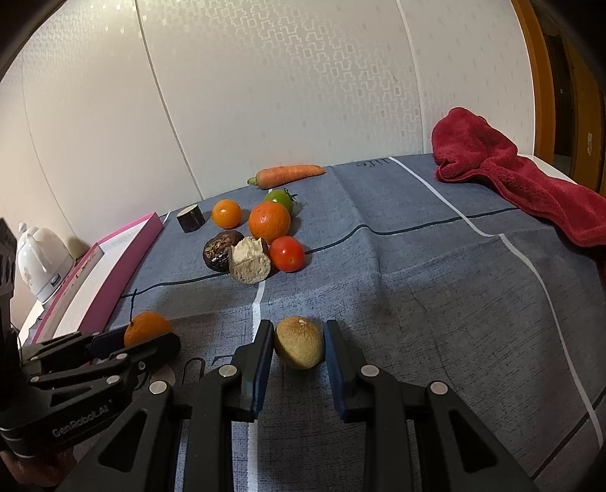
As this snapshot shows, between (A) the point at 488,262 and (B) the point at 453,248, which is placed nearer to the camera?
(A) the point at 488,262

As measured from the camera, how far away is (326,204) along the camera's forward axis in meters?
0.25

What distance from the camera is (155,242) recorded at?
295 mm

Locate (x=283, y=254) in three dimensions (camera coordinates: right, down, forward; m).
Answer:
(-0.011, -0.007, 0.168)

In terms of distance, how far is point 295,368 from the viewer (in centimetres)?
11.0

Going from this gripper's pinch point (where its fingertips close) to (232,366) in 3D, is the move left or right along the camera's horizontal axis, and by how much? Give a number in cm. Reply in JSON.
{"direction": "left", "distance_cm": 2.6}

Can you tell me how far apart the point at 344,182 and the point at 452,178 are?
0.465 feet

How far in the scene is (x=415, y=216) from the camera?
0.20 m

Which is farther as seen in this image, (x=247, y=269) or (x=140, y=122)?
(x=140, y=122)

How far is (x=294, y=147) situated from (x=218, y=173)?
0.13 meters

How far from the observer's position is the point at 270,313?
151 mm

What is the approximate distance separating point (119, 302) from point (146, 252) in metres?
0.10

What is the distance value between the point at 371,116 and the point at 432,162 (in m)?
0.12

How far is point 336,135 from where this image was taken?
1.025 feet

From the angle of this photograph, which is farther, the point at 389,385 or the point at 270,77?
the point at 270,77

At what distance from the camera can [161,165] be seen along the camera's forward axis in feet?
1.05

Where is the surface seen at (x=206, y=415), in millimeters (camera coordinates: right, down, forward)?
(-27, 44, 54)

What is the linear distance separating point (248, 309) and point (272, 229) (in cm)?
7.5

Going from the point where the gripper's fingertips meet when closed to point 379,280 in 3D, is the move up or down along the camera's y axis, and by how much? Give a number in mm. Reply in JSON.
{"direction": "up", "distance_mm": 26}

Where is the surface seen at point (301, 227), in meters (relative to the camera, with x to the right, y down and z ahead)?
(0.003, -0.036, 0.224)

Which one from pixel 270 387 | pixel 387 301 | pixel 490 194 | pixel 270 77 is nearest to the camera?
pixel 270 387

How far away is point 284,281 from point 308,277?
0.72 inches

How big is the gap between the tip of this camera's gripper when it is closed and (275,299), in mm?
36

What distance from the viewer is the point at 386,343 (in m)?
0.12

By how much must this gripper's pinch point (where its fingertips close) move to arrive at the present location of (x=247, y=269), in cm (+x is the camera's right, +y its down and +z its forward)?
(-3.9, -3.3, 4.1)

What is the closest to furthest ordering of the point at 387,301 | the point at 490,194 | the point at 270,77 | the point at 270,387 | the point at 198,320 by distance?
the point at 270,387
the point at 387,301
the point at 198,320
the point at 490,194
the point at 270,77

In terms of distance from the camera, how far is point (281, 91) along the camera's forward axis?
26.5 cm
